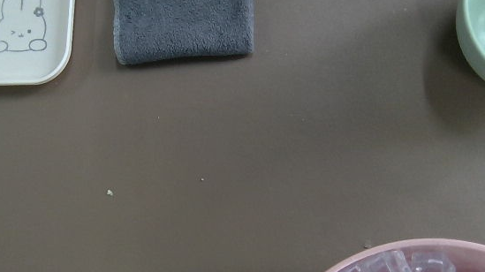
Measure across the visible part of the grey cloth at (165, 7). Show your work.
Physical size ≈ 12.4 cm
Opposite edges: (115, 9), (252, 4)
Apparent size = sqrt((252 - 115)^2 + (9 - 4)^2) = 137 px
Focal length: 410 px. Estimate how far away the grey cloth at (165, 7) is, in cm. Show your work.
Depth = focal length * physical size / apparent size = 410 * 12.4 / 137 = 37.1 cm
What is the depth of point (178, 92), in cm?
36.4
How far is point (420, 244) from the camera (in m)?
0.23
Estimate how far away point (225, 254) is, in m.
0.34
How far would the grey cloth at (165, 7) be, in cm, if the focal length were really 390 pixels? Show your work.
Depth = focal length * physical size / apparent size = 390 * 12.4 / 137 = 35.3 cm
